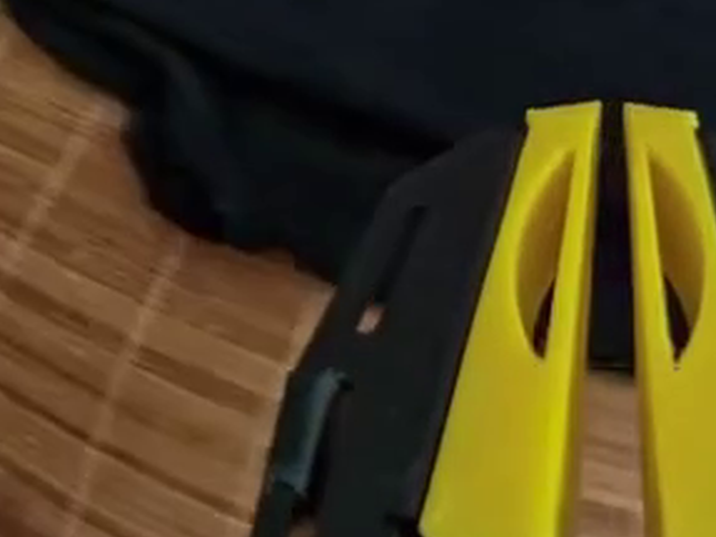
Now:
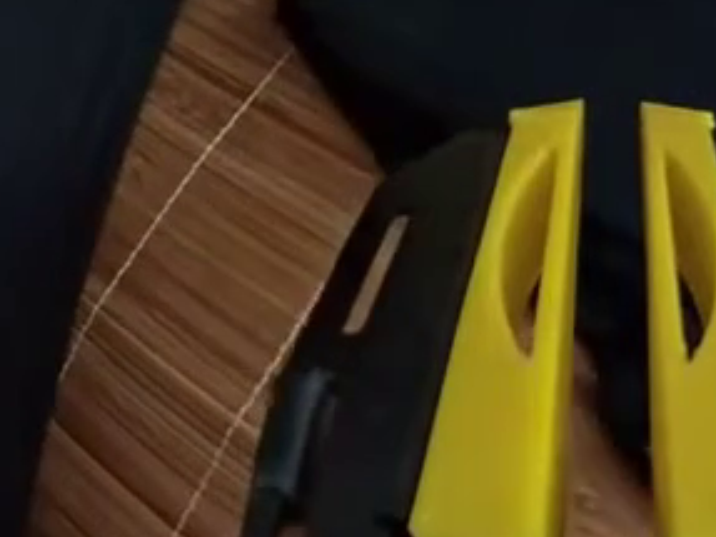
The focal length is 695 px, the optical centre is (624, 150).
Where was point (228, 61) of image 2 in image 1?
out of view
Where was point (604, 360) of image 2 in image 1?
[133, 113]
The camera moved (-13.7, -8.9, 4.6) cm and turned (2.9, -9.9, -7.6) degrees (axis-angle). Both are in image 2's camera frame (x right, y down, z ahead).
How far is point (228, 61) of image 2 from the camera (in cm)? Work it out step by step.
Same point in image 1: out of view, so can't triangulate
Depth by eye ≈ 25.3 cm
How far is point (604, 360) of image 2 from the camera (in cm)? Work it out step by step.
Same point in image 1: (133, 113)
Lens distortion: too large to triangulate
Depth by eye ≈ 21.1 cm
